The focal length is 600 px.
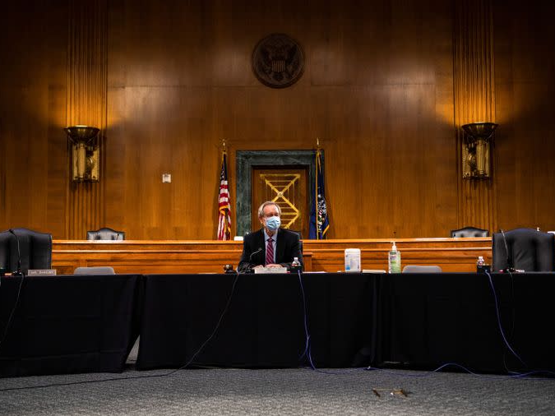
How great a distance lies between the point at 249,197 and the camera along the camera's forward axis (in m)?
9.84

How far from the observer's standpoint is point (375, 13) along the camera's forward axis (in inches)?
395

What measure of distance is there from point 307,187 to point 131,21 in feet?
13.3

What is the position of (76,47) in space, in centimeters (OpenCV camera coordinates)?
(-333, -267, 993)

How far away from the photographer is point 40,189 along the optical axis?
9756 millimetres

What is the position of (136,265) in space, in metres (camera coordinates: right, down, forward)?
(-1.66, 0.68, 7.02)

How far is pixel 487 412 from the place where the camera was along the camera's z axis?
2967mm

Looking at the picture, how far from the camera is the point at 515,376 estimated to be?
3.87 meters

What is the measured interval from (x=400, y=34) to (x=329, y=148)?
226 cm

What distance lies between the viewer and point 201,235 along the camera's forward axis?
9803mm

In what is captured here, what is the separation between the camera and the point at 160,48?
9.99m

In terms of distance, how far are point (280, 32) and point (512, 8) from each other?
152 inches

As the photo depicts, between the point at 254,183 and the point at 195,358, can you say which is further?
the point at 254,183

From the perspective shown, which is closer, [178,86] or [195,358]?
[195,358]

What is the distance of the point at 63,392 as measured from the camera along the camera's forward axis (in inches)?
136

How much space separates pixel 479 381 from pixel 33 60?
8.86 m

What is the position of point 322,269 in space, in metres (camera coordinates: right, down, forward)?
(0.53, 0.71, 6.99)

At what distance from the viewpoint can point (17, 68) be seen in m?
9.89

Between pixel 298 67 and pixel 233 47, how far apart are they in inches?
44.7

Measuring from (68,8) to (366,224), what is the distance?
20.0 ft

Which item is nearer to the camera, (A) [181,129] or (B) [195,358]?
(B) [195,358]
